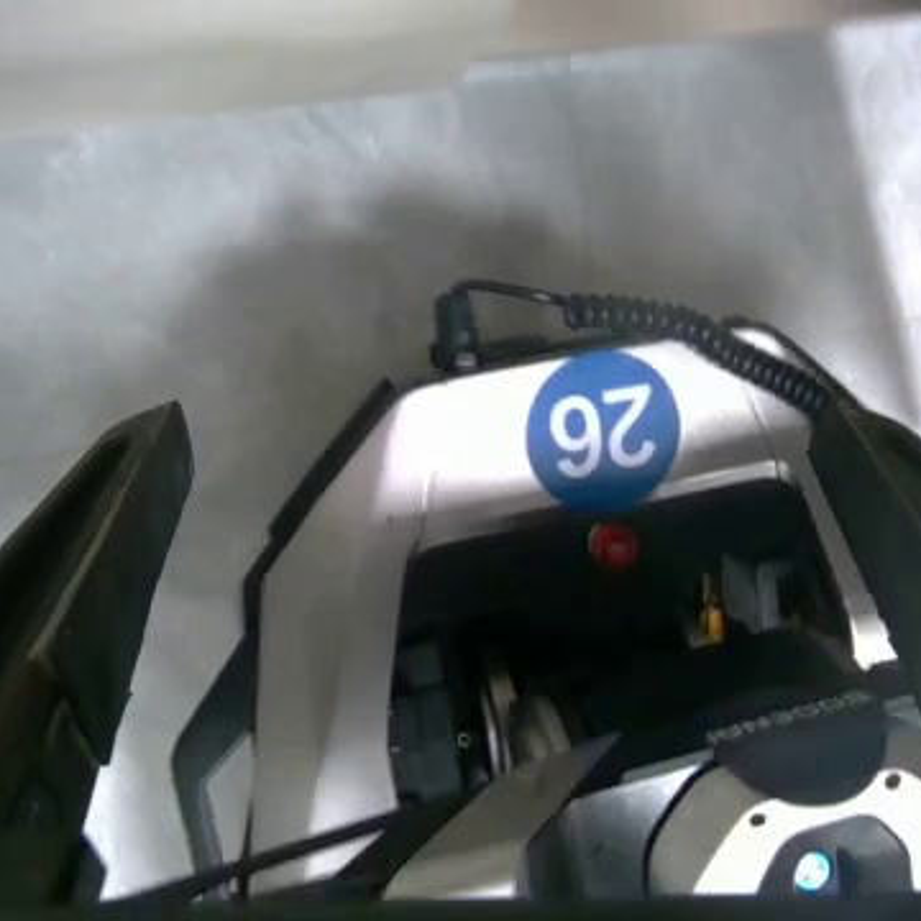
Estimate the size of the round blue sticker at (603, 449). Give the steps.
Real size ≈ 9.6 cm
Edges: (603, 351), (603, 510)
Size in the image = 510 - 351 = 159 px
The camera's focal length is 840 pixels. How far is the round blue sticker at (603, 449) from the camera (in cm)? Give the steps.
Distance = focal length * real size / size in the image = 840 * 9.6 / 159 = 50.7 cm
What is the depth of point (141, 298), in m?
0.640
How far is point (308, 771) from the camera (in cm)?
50.9
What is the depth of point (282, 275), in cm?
65.4
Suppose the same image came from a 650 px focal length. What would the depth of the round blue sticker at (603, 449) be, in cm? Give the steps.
Distance = focal length * real size / size in the image = 650 * 9.6 / 159 = 39.2 cm
